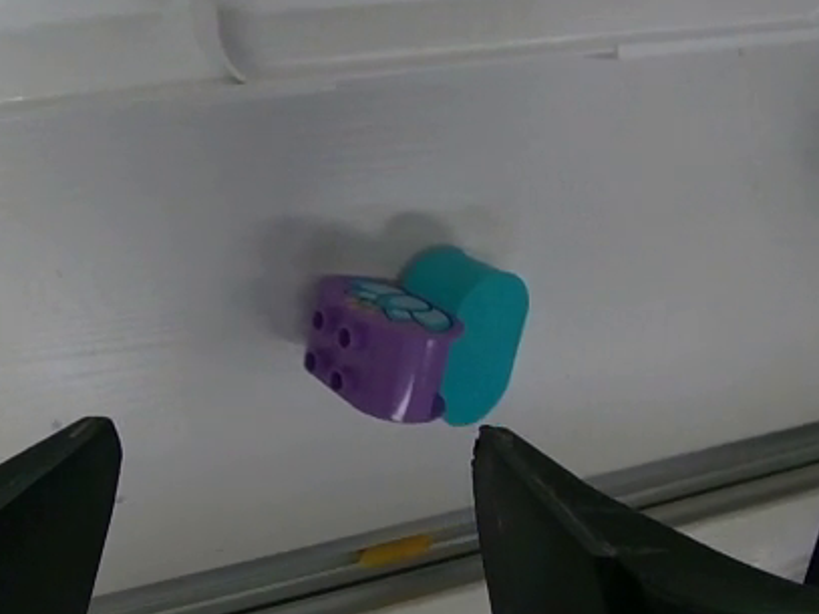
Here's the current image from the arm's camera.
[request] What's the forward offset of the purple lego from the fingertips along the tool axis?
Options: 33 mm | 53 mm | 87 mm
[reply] 87 mm
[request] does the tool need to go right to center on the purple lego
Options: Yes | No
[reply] Yes
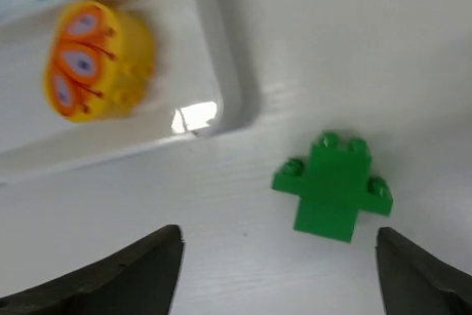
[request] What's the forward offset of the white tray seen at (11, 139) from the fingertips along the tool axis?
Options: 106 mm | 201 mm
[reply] 106 mm
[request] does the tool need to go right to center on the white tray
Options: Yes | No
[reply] No
